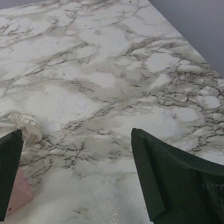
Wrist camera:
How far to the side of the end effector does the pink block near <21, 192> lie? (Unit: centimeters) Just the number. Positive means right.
-5.5
